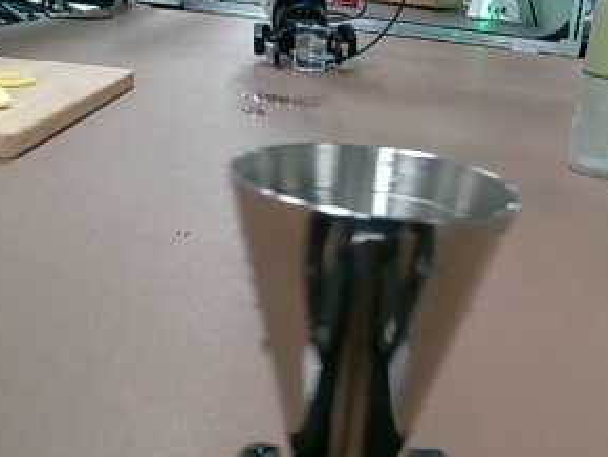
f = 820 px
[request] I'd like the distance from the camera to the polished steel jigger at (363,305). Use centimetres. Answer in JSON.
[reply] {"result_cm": 11.8}
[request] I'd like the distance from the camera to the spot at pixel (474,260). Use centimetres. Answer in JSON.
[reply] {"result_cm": 12.2}
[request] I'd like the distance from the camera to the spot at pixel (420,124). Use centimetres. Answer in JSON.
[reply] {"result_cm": 80.7}
